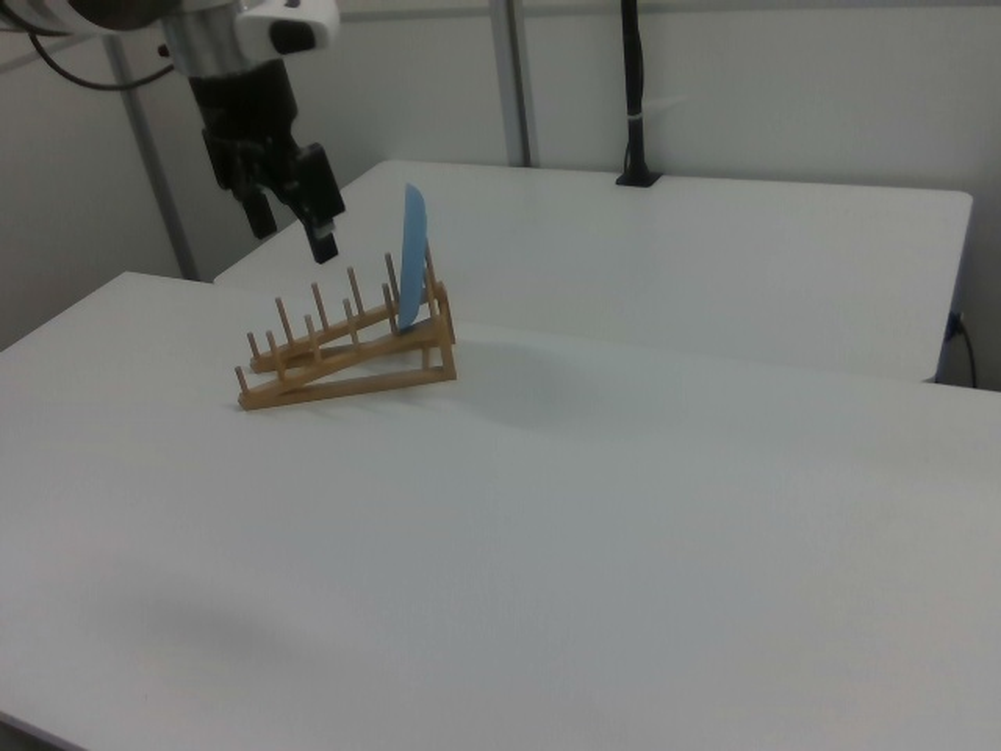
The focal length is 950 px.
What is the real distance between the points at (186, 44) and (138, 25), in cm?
6.8
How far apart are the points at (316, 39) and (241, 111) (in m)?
0.082
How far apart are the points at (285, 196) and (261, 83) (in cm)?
9.0
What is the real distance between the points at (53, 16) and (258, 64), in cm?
15.2
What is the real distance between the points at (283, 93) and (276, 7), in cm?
6.8
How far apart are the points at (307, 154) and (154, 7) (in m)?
0.158
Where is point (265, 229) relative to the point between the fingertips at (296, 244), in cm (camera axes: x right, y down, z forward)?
-3.4, -1.7, 2.3
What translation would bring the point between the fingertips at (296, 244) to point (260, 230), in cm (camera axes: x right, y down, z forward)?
-3.7, -1.6, 2.0
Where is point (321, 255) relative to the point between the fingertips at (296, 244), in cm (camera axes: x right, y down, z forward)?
3.0, 1.5, -3.9
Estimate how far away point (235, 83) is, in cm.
72.9
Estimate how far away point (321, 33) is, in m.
0.709
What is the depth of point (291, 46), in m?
0.713
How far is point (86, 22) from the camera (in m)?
0.619
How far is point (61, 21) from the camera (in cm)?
62.9
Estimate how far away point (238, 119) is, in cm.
73.9
